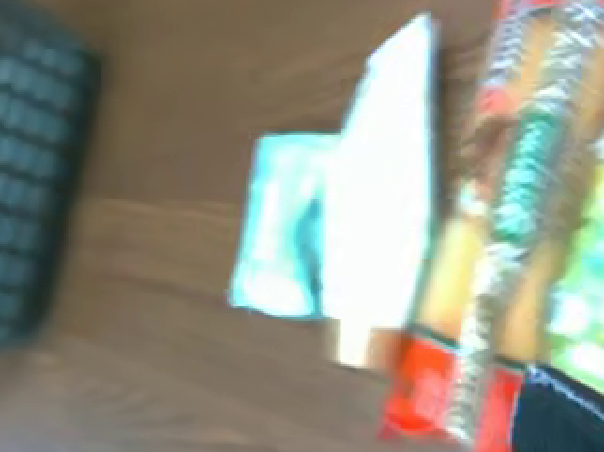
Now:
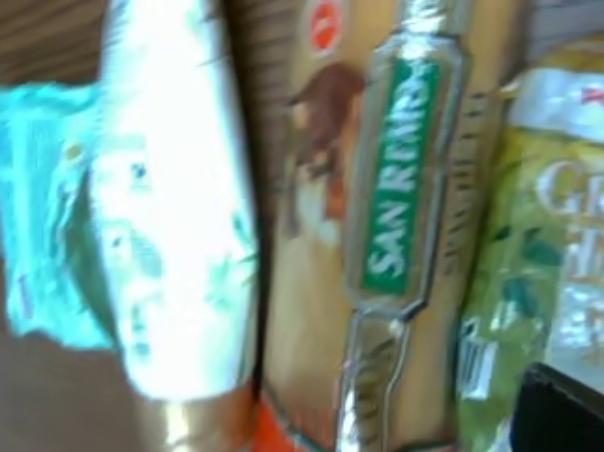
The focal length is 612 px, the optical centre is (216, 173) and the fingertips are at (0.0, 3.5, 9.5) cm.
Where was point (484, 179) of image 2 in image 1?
[579, 188]
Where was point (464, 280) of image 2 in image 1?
[560, 250]
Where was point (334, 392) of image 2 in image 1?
[465, 303]
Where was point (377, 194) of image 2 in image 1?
[509, 182]
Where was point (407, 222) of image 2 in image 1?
[526, 200]
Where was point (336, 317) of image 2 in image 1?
[473, 259]
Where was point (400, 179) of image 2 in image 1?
[524, 175]
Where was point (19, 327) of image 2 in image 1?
[235, 301]
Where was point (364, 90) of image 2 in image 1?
[508, 129]
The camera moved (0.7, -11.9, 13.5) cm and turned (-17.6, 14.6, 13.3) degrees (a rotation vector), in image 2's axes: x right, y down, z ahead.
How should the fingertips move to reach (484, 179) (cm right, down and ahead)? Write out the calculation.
Same point in image 1: (579, 188)
Lens distortion: small
Corrected for the turn = (579, 188) rotated by (17.6, -14.6, -13.3) degrees = (380, -59)
Shift in y = -59 - 179 = -238 px
Pixels from centre = -59 - 173 = -232 px
Depth = (focal length * move down - pixels from centre * move ahead) / shift = (612 * (-11.9) - (-232) * 13.5) / (-238) = (-7282.8 - (-3132)) / (-238) = -4150.8 / (-238) = 17.4 cm
Right of the camera = (x - centre x) * depth / focal length = (484 - 216) * 17.4 / 612 = 7.6 cm
Down from the camera = (y - centre y) * depth / focal length = (179 - 173) * 17.4 / 612 = 0.2 cm
From the fingertips = (right, down, depth) - fingertips = (7.6, 0.2, 17.4) - (0.0, 3.5, 9.5) = (7.6, -3.3, 7.9) cm
Is that point where the fingertips would close? no
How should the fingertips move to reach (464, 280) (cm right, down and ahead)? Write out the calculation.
Same point in image 1: (560, 250)
Lens distortion: small
Corrected for the turn = (560, 250) rotated by (17.6, -14.6, -13.3) degrees = (370, 4)
Shift in y = 4 - 280 = -276 px
Pixels from centre = 4 - 173 = -169 px
Depth = (focal length * move down - pixels from centre * move ahead) / shift = (612 * (-11.9) - (-169) * 13.5) / (-276) = (-7282.8 - (-2281.5)) / (-276) = -5001.3 / (-276) = 18.1 cm
Right of the camera = (x - centre x) * depth / focal length = (464 - 216) * 18.1 / 612 = 7.3 cm
Down from the camera = (y - centre y) * depth / focal length = (280 - 173) * 18.1 / 612 = 3.2 cm
From the fingertips = (right, down, depth) - fingertips = (7.3, 3.2, 18.1) - (0.0, 3.5, 9.5) = (7.3, -0.3, 8.6) cm
Is that point where the fingertips would close? no
